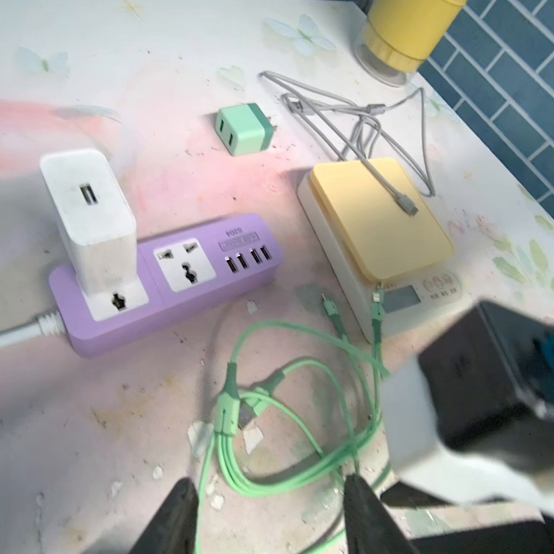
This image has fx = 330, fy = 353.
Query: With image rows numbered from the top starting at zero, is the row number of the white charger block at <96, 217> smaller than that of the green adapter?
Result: no
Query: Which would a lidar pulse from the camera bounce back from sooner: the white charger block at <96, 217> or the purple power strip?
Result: the white charger block
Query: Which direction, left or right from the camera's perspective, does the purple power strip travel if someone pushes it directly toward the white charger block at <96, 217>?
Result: left
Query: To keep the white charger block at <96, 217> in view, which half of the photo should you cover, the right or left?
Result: right
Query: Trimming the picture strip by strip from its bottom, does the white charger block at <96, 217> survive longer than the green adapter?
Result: no
